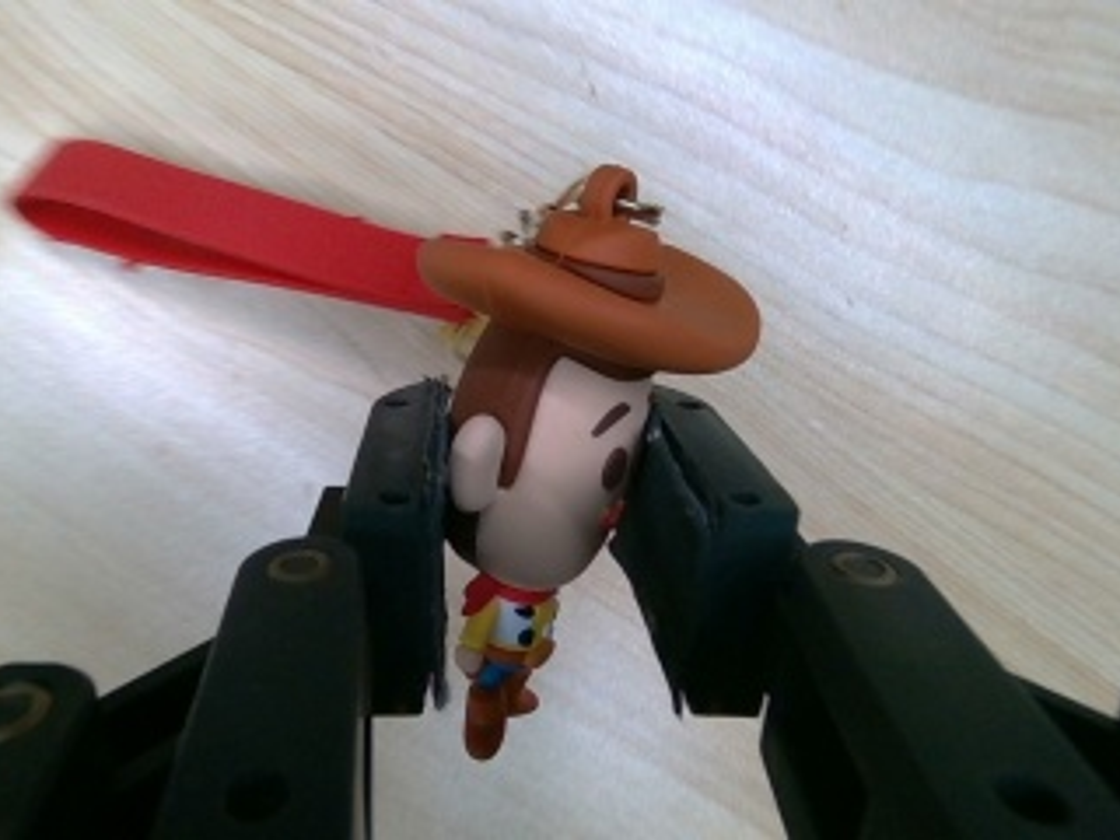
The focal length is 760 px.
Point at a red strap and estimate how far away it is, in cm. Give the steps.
Position in the image: (169, 218)
Endpoints: (235, 278), (261, 191)
Size in the image = sqrt((261 - 235)^2 + (278 - 191)^2) = 91 px
True size ≈ 1.9 cm
Depth = focal length * true size / size in the image = 760 * 1.9 / 91 = 15.9 cm
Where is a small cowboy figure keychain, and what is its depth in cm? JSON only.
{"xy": [610, 306], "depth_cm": 8.1}
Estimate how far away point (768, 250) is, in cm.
16.8
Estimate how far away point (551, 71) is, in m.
0.164
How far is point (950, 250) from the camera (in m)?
0.168
